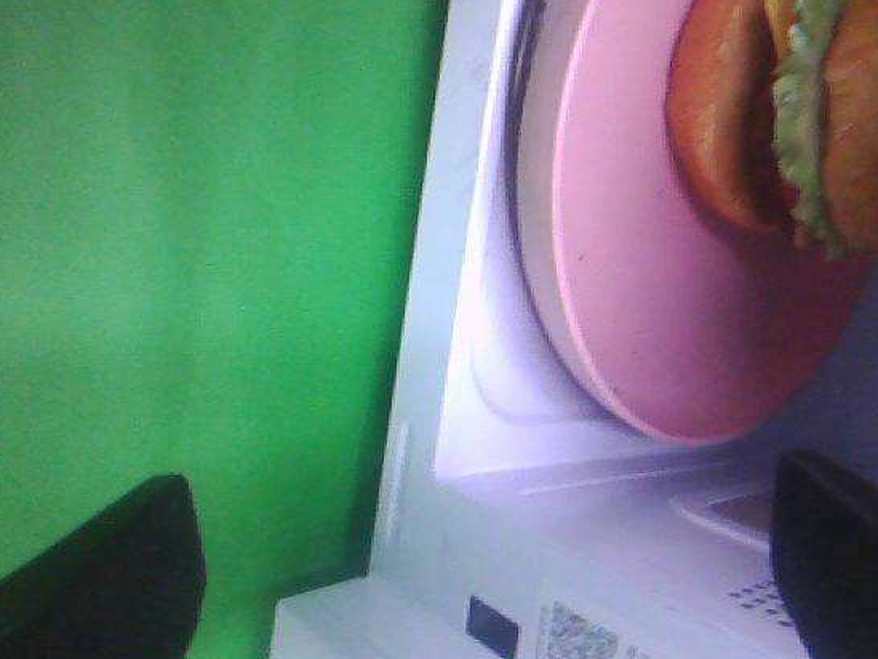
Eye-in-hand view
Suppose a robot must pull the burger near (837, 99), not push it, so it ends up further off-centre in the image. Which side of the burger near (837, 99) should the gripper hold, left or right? right
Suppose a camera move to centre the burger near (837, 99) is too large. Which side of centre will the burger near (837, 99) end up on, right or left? left
